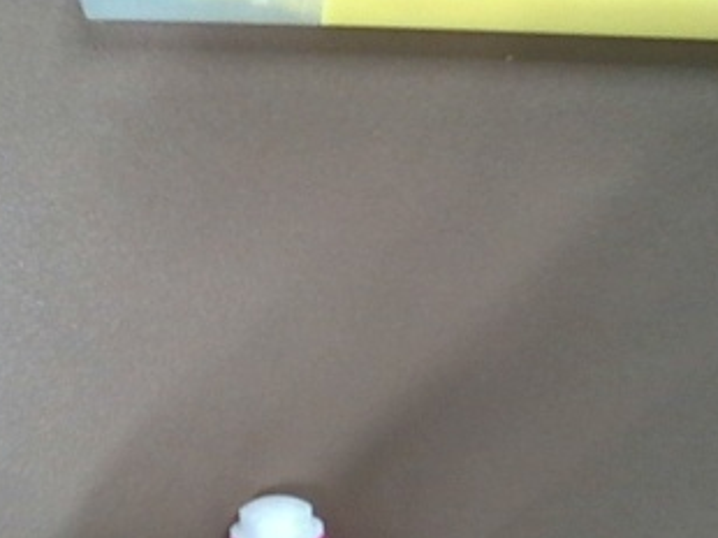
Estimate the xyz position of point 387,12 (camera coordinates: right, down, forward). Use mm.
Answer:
(4, -37, 136)

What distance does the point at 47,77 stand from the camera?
139 mm

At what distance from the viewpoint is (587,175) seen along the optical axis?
149mm

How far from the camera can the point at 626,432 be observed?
15.3 centimetres

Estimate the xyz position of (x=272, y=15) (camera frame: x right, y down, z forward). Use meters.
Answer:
(-0.013, -0.037, 0.135)

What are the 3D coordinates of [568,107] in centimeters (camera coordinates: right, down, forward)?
(3.3, -2.5, 14.8)

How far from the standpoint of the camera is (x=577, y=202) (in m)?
0.149

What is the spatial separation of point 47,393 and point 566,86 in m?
0.097

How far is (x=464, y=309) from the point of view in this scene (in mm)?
148

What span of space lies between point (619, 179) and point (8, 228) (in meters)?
0.098

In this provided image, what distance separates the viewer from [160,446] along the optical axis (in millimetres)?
144

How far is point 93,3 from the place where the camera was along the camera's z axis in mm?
132

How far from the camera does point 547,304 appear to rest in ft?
0.492

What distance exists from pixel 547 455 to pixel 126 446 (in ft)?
0.232

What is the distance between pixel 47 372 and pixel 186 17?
0.059 metres

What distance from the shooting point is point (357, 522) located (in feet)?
0.489

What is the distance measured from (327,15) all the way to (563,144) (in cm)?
4.3

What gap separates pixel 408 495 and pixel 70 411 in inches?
2.28
